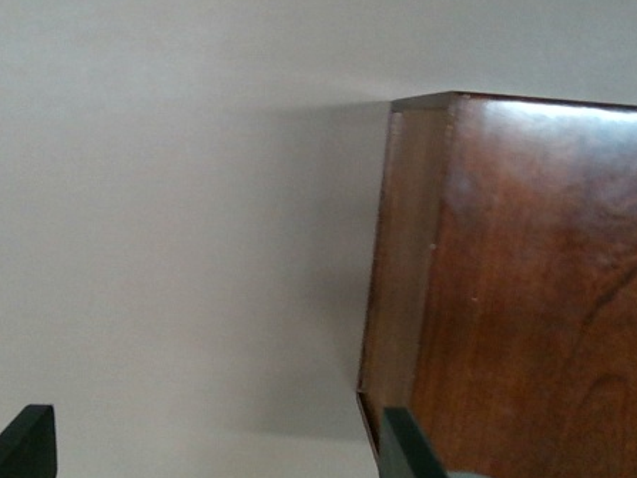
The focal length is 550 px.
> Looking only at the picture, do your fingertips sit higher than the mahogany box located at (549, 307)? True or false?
False.
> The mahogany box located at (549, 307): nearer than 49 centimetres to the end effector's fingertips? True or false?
True.
